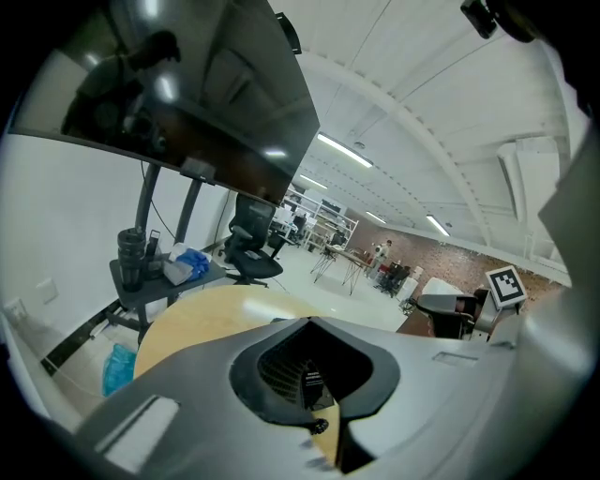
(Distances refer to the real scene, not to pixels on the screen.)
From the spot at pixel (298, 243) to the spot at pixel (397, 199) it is 3.2 m.
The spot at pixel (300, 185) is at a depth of 4.3 m.
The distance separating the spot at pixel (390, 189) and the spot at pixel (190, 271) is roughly 4.2 m.
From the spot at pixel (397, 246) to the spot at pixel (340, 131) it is 4.1 m.
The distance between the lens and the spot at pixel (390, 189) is 3.3 m.
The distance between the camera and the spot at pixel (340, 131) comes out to 2.2 m.
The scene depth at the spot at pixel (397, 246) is 4.4 m.
